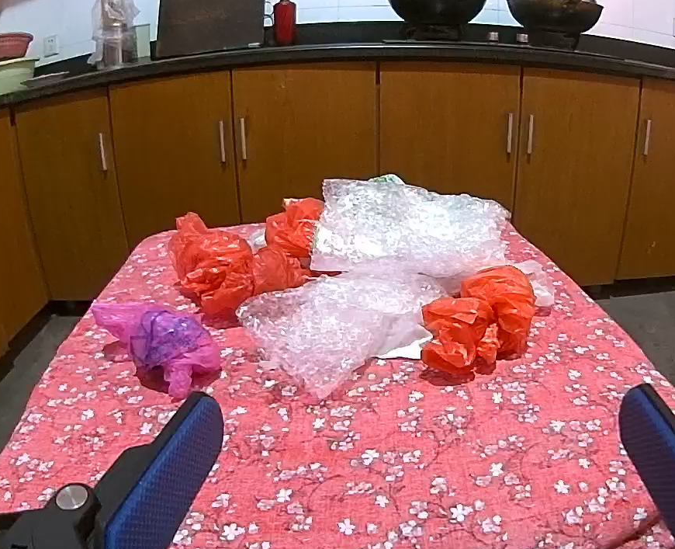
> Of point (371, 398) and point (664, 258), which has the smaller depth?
point (371, 398)
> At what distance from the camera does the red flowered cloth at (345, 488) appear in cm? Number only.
27.4
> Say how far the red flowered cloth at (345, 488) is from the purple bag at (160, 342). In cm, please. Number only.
17.5
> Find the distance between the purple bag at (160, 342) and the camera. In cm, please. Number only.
34.8
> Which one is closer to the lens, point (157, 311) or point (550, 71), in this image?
point (157, 311)
